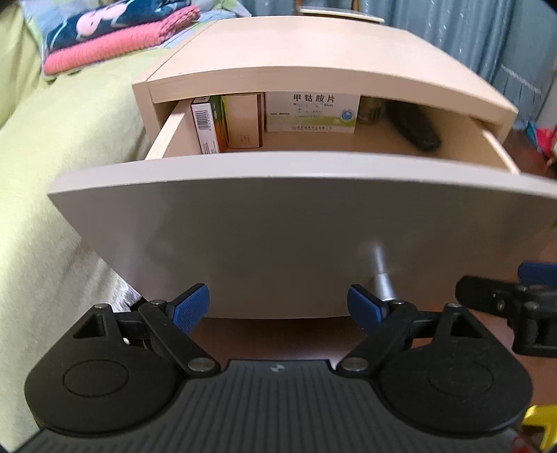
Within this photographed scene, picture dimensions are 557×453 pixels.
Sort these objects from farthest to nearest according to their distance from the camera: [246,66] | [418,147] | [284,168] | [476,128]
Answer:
[418,147]
[476,128]
[246,66]
[284,168]

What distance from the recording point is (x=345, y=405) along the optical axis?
0.046 meters

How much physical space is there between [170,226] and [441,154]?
32.8 centimetres

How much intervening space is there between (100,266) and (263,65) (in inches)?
14.39

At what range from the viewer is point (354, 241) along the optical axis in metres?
0.130

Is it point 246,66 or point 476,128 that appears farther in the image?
point 476,128

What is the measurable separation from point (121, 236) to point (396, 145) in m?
0.329

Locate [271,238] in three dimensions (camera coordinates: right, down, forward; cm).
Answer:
(-0.5, 0.6, 12.9)

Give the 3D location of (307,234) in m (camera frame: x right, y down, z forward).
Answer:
(0.012, 0.004, 0.125)

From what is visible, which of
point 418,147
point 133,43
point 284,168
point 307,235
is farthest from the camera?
point 133,43

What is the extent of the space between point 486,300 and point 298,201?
103 millimetres

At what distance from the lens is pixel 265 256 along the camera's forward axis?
0.468ft

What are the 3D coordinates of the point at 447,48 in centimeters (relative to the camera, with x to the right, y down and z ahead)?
(110.6, -118.9, 117.6)

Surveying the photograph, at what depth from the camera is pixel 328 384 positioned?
5.3 cm

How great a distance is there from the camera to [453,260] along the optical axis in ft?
0.467

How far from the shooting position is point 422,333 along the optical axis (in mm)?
85

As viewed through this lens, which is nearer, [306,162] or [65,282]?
[306,162]

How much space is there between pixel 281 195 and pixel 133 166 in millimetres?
68

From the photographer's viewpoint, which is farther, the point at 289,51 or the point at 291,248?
the point at 289,51

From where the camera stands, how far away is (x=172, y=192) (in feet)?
0.332

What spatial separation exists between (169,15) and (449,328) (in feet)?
3.050

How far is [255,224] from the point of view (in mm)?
121

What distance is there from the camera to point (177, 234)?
0.410ft
